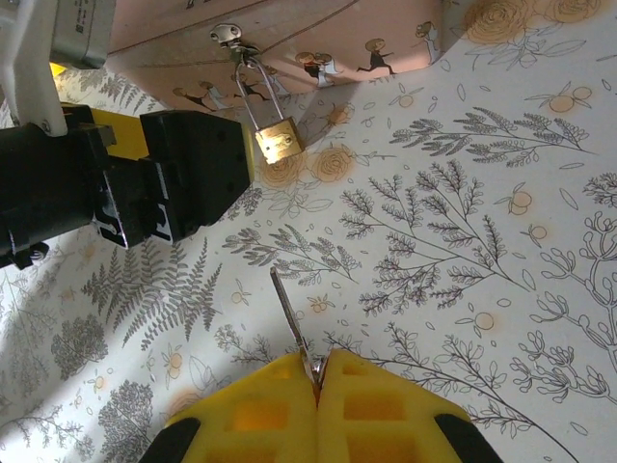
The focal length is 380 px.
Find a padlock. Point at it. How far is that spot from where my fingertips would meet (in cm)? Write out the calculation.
Where the fingertips would meet: pixel (316, 374), depth ≈ 9.3 cm
Padlock: pixel (280, 140), depth ≈ 26.7 cm
Ahead = object depth - fingertip depth = 26.7 - 9.3 = 17.4 cm
Right of the fingertips ≈ -2.3 cm
Down from the fingertips ≈ -10.0 cm
Distance = √(ahead² + right² + down²) = √(17.4² + (-2.3)² + (-10.0)²) = 20.2 cm
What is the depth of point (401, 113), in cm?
25.2
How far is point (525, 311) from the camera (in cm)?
19.0
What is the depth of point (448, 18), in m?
0.257
